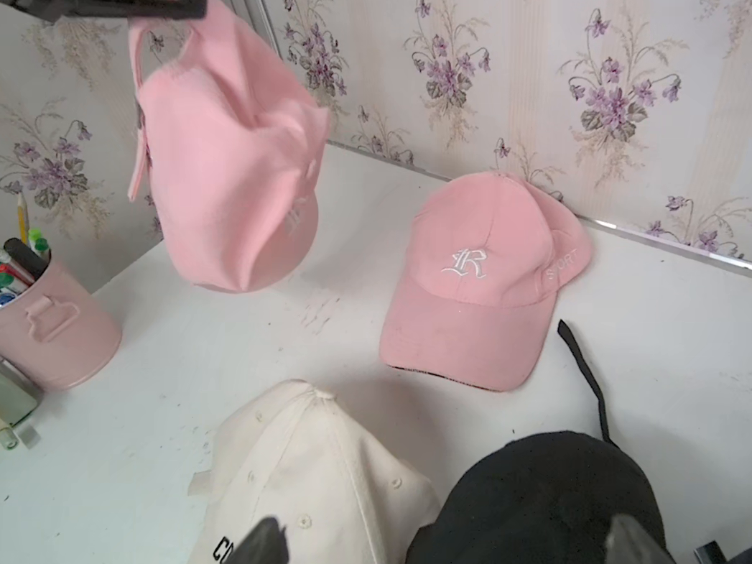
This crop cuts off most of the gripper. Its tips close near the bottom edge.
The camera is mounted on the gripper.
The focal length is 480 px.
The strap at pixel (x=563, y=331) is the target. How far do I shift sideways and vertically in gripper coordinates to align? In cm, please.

It's 12.1 centimeters right and 17.6 centimeters down.

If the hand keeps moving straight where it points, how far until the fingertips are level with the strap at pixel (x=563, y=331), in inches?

About 13.2 inches.

